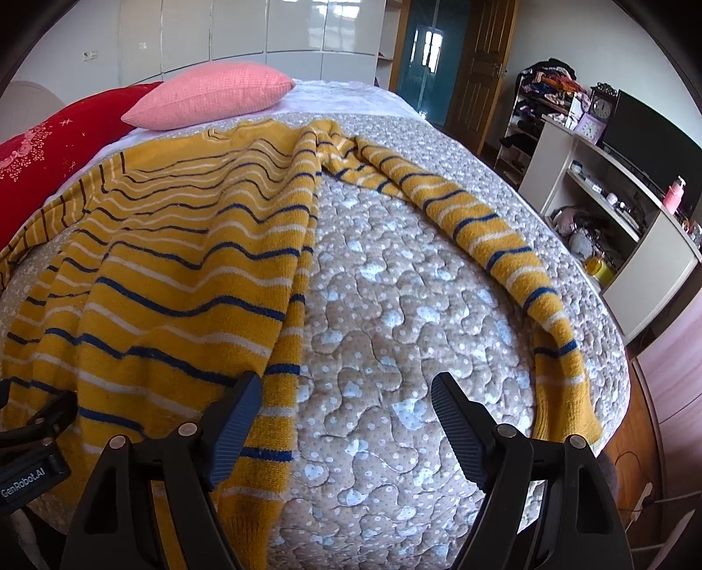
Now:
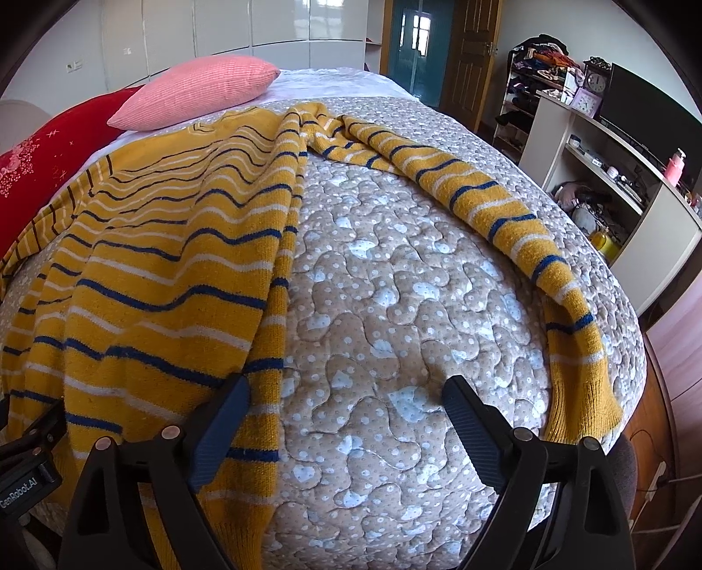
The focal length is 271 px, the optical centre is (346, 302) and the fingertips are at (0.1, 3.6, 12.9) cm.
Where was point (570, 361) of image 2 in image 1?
[554, 382]
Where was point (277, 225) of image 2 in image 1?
[296, 245]
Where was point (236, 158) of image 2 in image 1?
[255, 173]
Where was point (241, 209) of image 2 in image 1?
[261, 226]
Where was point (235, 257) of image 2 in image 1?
[256, 271]
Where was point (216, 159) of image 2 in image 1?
[235, 171]
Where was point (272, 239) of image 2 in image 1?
[291, 257]
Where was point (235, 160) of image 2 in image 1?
[254, 175]
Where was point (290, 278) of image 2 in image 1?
[306, 295]
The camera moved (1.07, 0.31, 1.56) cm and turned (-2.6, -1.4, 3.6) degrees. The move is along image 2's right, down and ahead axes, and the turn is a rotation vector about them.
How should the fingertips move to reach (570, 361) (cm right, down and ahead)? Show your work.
Same point in image 1: (554, 382)
Lens distortion: too large to triangulate
Depth by eye ≈ 11.6 cm
Right of the camera ≈ 13.2 cm
Down from the camera ≈ 3.5 cm
Offset = (right, down, depth) − fingertips = (13.2, 3.5, 11.6) − (0.1, 3.6, 12.9) = (13.1, -0.1, -1.3) cm
Between the fingers? no
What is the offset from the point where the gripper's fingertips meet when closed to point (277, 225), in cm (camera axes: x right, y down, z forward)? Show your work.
Same point in image 1: (296, 245)
Lens distortion: too large to triangulate
Depth by eye ≈ 15.1 cm
Right of the camera ≈ -4.1 cm
Down from the camera ≈ -4.5 cm
Offset = (right, down, depth) − fingertips = (-4.1, -4.5, 15.1) − (0.1, 3.6, 12.9) = (-4.2, -8.1, 2.2) cm
Between the fingers? no
